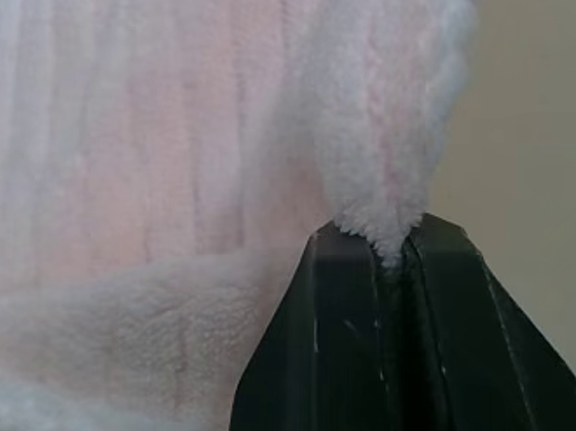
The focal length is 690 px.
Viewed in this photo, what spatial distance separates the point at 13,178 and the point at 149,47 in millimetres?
47

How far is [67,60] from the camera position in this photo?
6.66 inches

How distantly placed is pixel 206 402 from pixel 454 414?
0.048m

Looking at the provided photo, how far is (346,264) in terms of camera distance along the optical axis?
74 millimetres

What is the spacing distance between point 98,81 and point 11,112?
3.1cm

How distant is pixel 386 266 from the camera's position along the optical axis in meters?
0.078

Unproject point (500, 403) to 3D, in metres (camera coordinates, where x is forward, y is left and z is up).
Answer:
(0.062, -0.019, -0.017)

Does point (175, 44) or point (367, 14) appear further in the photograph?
point (175, 44)

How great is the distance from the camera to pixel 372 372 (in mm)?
64

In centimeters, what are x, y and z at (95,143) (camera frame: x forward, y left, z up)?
(15.2, 4.2, 1.6)

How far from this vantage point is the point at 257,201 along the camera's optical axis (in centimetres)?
11.8

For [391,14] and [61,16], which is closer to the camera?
[391,14]

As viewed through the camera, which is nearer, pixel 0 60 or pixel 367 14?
pixel 367 14

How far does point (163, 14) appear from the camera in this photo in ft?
0.505

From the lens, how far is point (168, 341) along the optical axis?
0.106 metres

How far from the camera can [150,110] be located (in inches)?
5.76

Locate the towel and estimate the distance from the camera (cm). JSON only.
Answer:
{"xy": [226, 65], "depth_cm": 13.9}
